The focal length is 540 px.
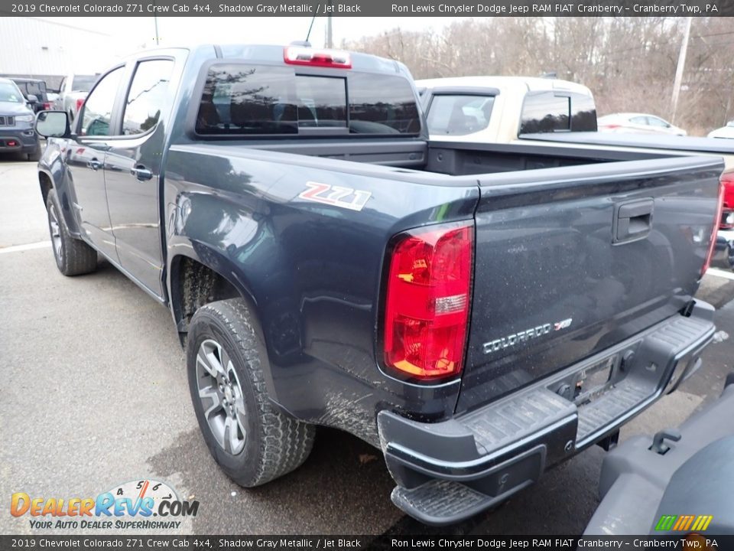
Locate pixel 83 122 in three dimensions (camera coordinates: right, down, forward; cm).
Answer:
(-224, -121, 423)

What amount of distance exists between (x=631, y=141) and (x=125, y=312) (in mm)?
4772

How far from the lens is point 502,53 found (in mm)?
37312

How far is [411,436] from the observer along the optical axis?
1.67 meters

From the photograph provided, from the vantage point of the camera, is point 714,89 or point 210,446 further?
point 714,89

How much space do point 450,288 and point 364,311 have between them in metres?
0.29

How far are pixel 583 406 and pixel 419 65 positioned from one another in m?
39.8

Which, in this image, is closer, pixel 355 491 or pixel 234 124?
pixel 355 491

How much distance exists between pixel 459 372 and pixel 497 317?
21 centimetres

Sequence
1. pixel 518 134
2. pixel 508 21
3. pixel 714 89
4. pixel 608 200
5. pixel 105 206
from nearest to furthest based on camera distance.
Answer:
1. pixel 608 200
2. pixel 105 206
3. pixel 518 134
4. pixel 714 89
5. pixel 508 21

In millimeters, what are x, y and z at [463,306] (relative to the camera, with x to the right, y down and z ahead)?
(293, 94, 1621)

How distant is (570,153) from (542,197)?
1452 mm

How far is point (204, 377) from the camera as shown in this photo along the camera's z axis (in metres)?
2.69

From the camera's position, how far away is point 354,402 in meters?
1.86

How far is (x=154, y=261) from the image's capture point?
3170 millimetres

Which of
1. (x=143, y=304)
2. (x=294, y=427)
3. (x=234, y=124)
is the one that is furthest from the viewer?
(x=143, y=304)

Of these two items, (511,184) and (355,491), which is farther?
(355,491)

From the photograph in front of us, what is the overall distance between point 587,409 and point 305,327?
3.84 feet

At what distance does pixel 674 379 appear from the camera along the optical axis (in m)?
2.36

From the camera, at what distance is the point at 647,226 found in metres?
2.11

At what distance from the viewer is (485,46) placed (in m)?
37.3

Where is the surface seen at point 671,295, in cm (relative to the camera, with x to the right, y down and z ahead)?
(139, 9, 245)

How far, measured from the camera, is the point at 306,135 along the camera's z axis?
3.31 meters
